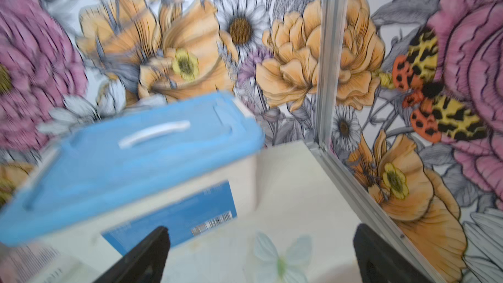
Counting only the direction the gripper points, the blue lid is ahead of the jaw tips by 13.8 cm.
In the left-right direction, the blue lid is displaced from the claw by 19.9 cm to the left.
